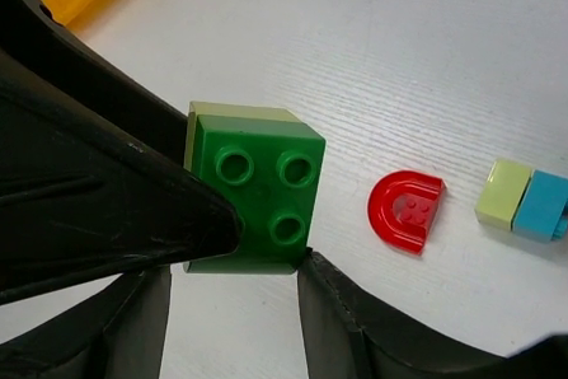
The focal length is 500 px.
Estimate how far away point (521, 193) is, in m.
0.26
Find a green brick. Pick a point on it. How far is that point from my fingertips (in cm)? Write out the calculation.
Where the fingertips would meet: pixel (232, 261), depth ~ 14.9 cm
Green brick: pixel (508, 179), depth ~ 26.9 cm
Forward = object depth - fingertip depth = 26.9 - 14.9 = 12.0 cm
Right of the fingertips ~ 15.0 cm
Down from the fingertips ~ -2.7 cm
Straight-line distance = sqrt(forward**2 + right**2 + down**2) = sqrt(12.0**2 + 15.0**2 + (-2.7)**2) = 19.4 cm
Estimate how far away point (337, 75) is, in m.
0.37
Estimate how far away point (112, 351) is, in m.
0.09
